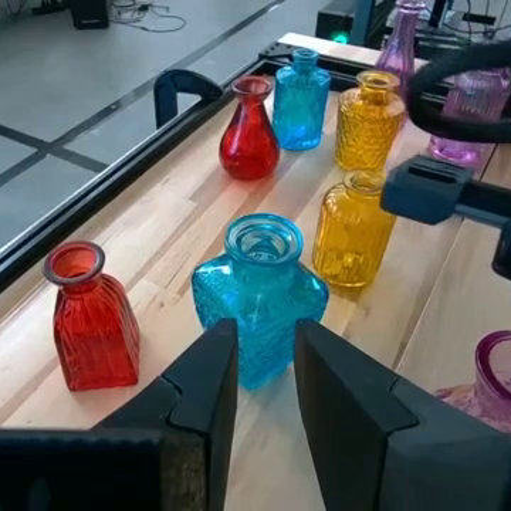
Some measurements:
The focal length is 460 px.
Q: To make more packing room between the gripper and the red vase located at (95, 325), which direction should the red vase located at (95, 325) be pushed, as seen from the camera, left or right?
A: left
Q: If a reach ended at the yellow vase located at (355, 220) instead of the red vase located at (95, 325), which way must the arm go to fix it, right or left?
A: left
Q: Suppose the gripper picks items starting from the bottom of the frame and working up. Which of the yellow vase located at (355, 220) or the red vase located at (95, 325) does it pick second?
A: the yellow vase
